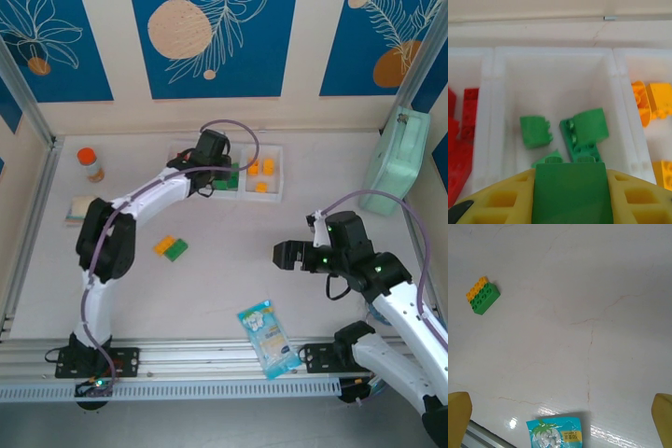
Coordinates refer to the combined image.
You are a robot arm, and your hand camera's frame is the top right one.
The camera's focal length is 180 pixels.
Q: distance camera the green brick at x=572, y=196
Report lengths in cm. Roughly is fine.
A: The distance from the camera to the green brick at x=572, y=196 is 8 centimetres.
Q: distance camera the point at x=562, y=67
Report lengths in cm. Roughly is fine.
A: The distance from the camera to the point at x=562, y=67 is 21 centimetres.
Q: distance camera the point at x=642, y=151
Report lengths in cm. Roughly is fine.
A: The distance from the camera to the point at x=642, y=151 is 16 centimetres.
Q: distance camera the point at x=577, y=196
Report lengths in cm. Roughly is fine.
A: The distance from the camera to the point at x=577, y=196 is 8 centimetres.
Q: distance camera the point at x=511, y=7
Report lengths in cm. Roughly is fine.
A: The distance from the camera to the point at x=511, y=7 is 30 centimetres.
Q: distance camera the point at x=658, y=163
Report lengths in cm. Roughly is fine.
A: The distance from the camera to the point at x=658, y=163 is 20 centimetres.
